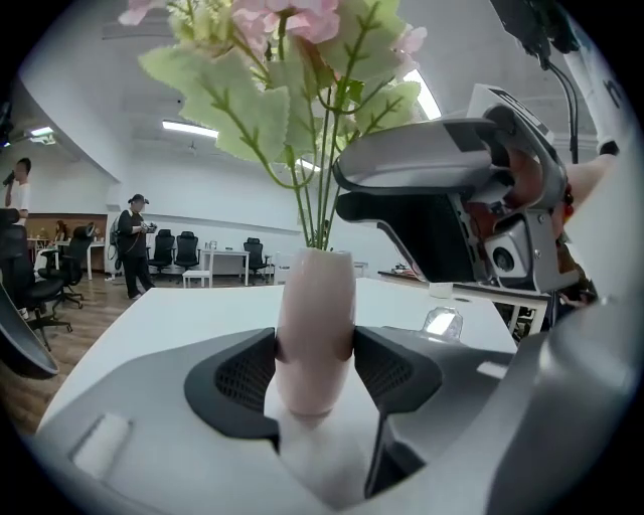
How far off is point 216,196 from point 335,296, in feet?
=> about 14 feet
Let me know the depth of point 383,290. In feet, please.
=> about 2 feet
When you look at this photo, can you tell me which of the two, point 249,267 or point 424,270, is positioned farther away from the camera that took it?
=> point 249,267
Give an estimate of the distance between point 249,267 and point 214,190. In feet, please.
=> about 7 feet
